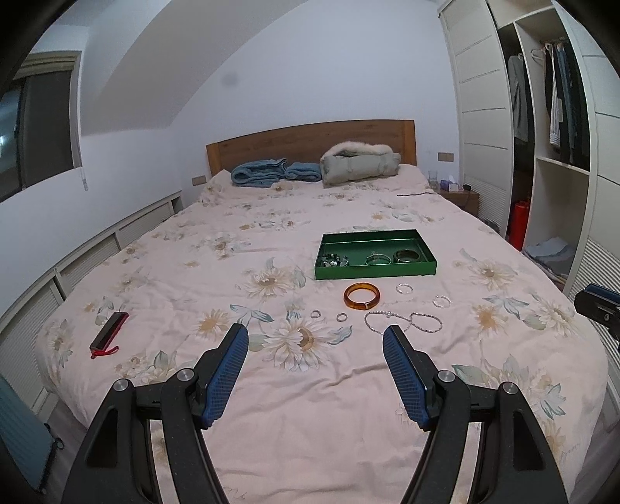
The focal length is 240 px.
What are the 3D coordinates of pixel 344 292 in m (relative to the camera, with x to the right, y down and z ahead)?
(0.063, 0.064, 0.521)

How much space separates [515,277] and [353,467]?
0.563 m

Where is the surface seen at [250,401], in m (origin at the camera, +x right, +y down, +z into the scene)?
(-0.095, 0.203, 0.300)

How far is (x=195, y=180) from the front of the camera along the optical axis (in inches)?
82.48

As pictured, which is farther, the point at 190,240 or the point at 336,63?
the point at 336,63

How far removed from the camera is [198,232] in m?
1.054

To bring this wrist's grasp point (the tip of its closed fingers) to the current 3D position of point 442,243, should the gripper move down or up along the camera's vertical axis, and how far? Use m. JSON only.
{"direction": "up", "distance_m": 0.098}

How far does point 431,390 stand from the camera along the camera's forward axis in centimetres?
6.7

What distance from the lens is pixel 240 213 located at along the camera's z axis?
1.231 m

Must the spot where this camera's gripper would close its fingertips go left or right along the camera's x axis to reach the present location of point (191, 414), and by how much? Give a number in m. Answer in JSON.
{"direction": "left", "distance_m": 0.038}

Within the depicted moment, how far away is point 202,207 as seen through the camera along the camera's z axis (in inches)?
59.74

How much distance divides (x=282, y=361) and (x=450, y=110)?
7.663ft

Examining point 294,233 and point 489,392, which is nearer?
point 489,392

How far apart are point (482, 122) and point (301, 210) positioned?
1.613m

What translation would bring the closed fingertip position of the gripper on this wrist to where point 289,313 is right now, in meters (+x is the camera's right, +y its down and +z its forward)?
(-0.053, 0.065, 0.343)

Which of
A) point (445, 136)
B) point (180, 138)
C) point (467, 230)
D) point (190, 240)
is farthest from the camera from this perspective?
point (180, 138)

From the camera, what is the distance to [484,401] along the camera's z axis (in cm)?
6.0

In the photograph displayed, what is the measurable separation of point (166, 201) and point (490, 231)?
250.4 centimetres

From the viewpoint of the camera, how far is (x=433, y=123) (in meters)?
1.657

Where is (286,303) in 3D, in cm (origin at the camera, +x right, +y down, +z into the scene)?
(-6.1, 8.5, 50.3)

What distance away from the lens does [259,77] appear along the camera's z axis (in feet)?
5.231

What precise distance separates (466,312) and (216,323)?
0.509 metres

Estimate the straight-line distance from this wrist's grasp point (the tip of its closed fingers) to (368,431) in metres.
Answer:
0.227

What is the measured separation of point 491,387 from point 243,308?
1.626ft

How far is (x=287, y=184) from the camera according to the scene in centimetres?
164.2

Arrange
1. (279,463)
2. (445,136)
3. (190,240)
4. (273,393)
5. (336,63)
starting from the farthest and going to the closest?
(445,136) → (336,63) → (190,240) → (273,393) → (279,463)
